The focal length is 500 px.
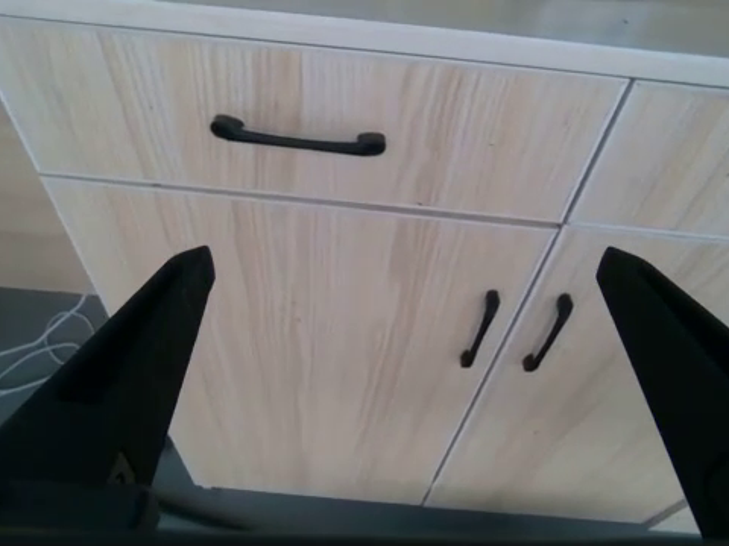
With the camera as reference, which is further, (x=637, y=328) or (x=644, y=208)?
(x=644, y=208)

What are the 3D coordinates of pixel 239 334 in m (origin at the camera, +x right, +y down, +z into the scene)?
(-0.150, 0.074, 0.596)

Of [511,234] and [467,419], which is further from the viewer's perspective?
[467,419]

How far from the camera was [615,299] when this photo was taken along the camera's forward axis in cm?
12.1

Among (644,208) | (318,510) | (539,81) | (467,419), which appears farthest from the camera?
(318,510)

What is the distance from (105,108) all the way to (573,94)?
354mm

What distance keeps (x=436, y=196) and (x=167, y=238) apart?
10.48 inches

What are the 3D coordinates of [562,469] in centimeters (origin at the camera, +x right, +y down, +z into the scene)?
(32.4, 32.2, 80.0)

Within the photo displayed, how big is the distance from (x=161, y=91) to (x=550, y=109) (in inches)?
11.39

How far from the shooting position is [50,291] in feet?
4.460

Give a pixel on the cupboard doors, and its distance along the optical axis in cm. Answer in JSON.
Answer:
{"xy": [345, 349], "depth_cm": 59.9}

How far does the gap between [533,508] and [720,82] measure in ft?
2.812

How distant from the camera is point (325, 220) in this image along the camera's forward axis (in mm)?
454

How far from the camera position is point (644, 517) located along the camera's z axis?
3.110 feet

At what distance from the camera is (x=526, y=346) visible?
1.848ft

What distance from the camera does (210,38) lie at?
346mm

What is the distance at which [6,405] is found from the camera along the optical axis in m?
1.157

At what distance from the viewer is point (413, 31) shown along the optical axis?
1.073 feet
